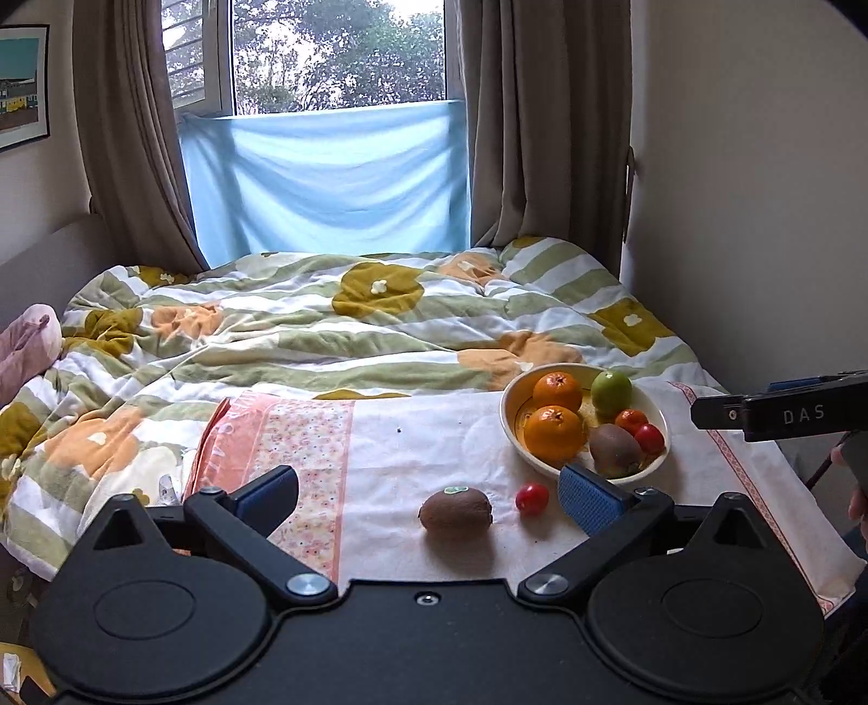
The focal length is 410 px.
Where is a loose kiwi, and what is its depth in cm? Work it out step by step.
Position in the image: (456, 509)
Opposite edges: (417, 516), (491, 511)
Span in the image = √((491 - 417)² + (516 - 511)²) = 74 px
Actual span ≈ 6.4 cm
Distance = focal length · actual span / span in the image = 410 · 6.4 / 74 = 35.5 cm
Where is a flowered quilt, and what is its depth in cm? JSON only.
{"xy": [353, 325], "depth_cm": 99.7}
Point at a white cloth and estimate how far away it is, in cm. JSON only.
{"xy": [434, 434], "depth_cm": 45.8}
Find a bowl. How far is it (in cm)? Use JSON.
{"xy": [508, 402], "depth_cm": 45.6}
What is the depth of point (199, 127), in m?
1.216
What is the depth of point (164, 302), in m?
1.073
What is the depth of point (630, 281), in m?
1.425
